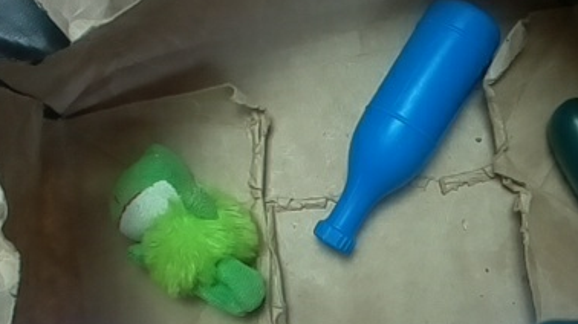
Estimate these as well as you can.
Query: Switching this landscape shot to portrait by rotating it 90 degrees to the right, is the blue bottle at 412,115 below or above the green plush toy?
1) above
2) below
Result: 2)
Query: If the green plush toy stays put and the blue bottle at 412,115 is nudged sideways toward it, is the blue bottle at 412,115 nudged right or left?
1) right
2) left
Result: 2)
Query: Sweeping your gaze down the frame from its upper edge, which would you notice first, the blue bottle at 412,115 or the green plush toy?
1) the blue bottle
2) the green plush toy
Result: 1)
